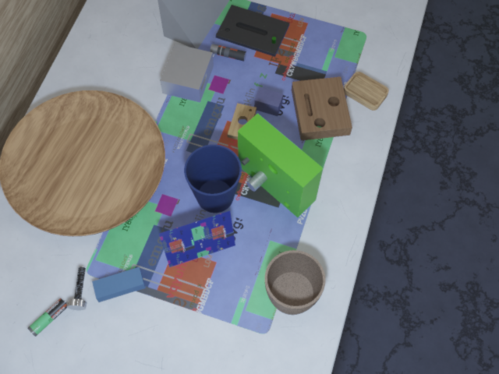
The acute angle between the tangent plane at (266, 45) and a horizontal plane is 0 deg.
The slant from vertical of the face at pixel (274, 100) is 90 deg.
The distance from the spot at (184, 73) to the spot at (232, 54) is 106 millimetres.
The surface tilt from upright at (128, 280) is 90 deg.
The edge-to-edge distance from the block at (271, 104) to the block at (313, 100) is 20 millimetres.
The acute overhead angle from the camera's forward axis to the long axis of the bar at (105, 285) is 71 deg.
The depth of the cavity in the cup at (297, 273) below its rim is 66 millimetres.
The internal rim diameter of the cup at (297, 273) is 82 millimetres.
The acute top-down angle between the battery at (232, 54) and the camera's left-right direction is 16 deg.
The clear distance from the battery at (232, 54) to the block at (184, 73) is 21 millimetres.
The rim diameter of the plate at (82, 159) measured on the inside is 271 millimetres.
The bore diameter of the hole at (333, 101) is 21 millimetres.
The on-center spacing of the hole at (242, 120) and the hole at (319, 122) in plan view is 133 millimetres.
